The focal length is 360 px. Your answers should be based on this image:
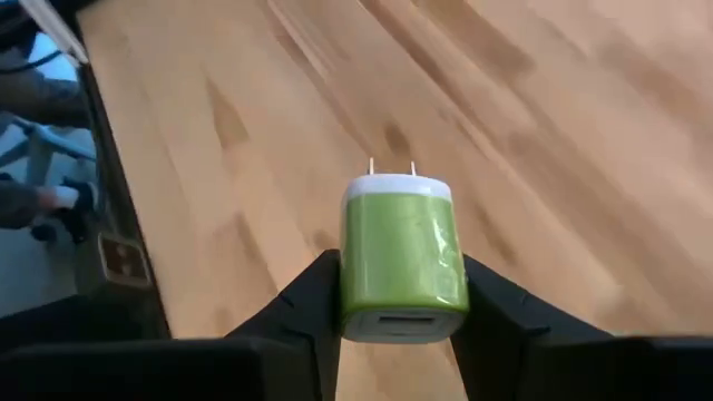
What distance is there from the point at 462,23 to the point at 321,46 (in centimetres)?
15.3

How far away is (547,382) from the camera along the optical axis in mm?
55

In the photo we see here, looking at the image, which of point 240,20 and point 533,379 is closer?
point 533,379

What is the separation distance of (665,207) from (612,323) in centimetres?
9.9

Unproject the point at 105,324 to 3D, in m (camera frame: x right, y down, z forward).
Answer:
(-0.223, 0.106, 0.307)

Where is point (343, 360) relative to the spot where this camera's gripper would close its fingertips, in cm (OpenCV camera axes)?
(-2.6, 10.0, 15.9)

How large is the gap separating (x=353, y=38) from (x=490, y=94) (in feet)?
0.534

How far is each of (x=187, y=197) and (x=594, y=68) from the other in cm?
40.1

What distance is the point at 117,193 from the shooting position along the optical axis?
369 millimetres

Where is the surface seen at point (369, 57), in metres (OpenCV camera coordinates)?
(0.005, -0.152, 0.381)

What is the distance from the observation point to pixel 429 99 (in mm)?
346

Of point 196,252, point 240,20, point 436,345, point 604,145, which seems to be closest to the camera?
point 436,345

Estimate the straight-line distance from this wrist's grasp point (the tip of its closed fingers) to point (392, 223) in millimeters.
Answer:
29

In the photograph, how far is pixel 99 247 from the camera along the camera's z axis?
28.2cm

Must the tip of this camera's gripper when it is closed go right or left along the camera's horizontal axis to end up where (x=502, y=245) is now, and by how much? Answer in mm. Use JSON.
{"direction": "right", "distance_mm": 97}

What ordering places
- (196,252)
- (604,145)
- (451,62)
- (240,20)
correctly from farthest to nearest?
(240,20)
(451,62)
(196,252)
(604,145)

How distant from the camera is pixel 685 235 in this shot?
25.9cm

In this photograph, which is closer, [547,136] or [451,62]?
[547,136]

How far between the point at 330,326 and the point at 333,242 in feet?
0.756

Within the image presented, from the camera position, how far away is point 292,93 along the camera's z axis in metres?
0.382

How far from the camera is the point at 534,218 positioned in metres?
0.284

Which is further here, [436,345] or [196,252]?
[196,252]

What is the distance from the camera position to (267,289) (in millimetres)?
301

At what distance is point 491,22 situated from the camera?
0.369 meters

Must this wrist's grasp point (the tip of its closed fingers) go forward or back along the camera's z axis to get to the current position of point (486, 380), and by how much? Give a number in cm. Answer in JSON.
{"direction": "back", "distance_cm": 3.4}

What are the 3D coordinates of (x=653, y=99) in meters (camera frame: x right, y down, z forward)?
(0.245, -0.086, 0.304)

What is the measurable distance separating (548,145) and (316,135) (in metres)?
0.209
